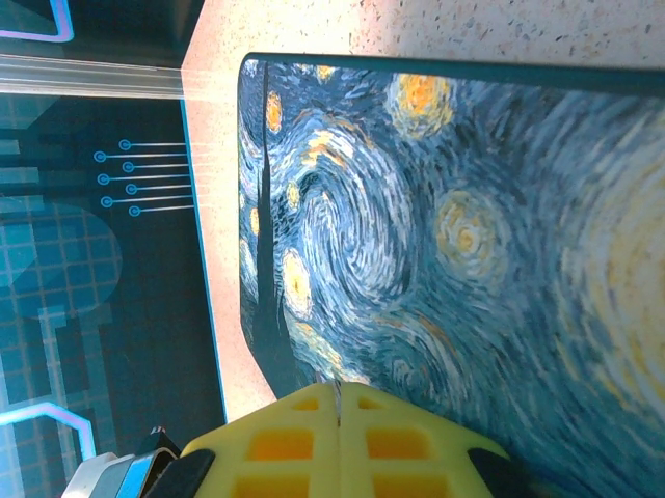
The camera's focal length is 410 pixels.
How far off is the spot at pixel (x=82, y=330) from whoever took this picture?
~64.2 cm
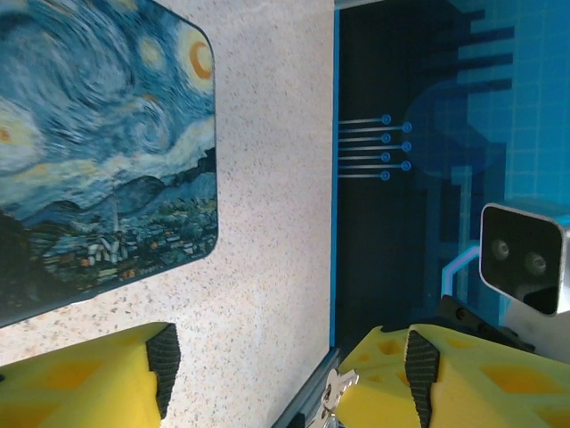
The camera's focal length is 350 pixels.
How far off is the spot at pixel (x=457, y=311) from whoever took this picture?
~18.7 cm
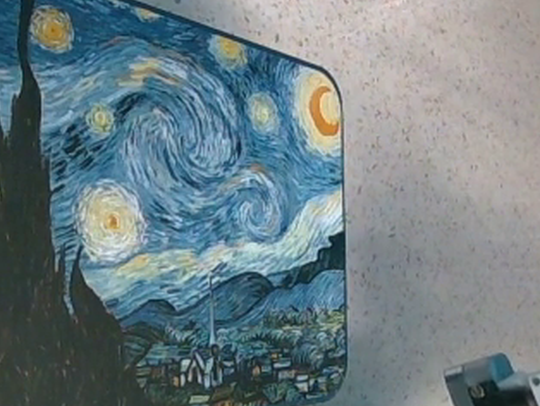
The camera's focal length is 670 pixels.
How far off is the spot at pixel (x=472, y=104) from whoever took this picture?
~54.6 cm
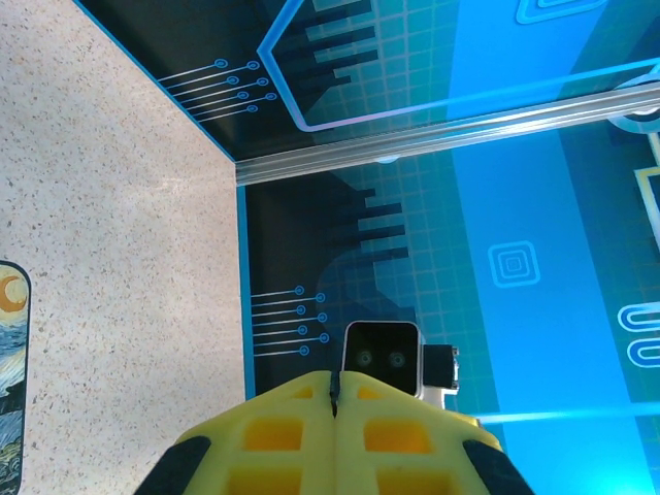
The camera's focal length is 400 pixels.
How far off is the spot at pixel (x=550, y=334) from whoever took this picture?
~65.7 cm
